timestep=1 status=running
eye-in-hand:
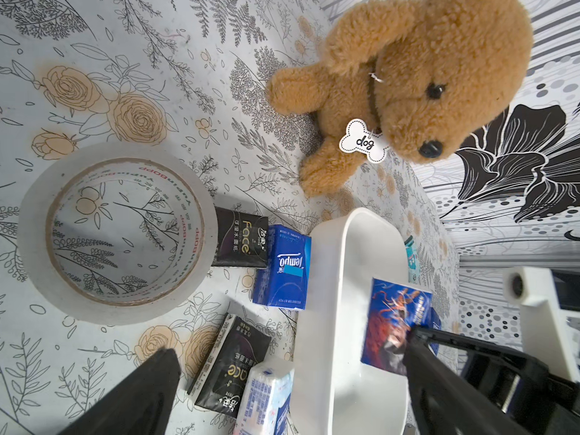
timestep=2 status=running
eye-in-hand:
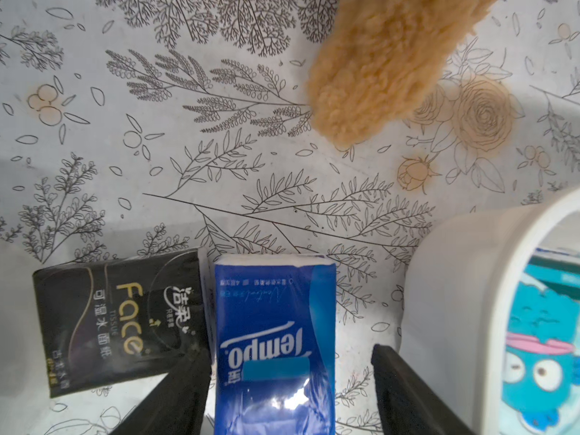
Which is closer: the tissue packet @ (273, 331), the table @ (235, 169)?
tissue packet
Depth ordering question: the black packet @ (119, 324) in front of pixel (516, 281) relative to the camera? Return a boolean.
false
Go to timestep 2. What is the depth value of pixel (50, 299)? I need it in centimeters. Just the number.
9.2
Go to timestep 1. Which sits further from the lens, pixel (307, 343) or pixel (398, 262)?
pixel (398, 262)
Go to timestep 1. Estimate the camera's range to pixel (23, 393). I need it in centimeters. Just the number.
13.3
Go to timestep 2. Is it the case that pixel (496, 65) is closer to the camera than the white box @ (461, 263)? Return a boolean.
false
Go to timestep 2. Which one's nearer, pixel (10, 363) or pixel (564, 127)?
pixel (10, 363)
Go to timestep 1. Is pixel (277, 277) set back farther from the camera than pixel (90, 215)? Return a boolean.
true
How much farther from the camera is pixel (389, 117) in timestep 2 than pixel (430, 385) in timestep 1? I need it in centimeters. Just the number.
3.7
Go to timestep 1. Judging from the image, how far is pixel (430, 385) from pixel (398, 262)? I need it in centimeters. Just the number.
29.3
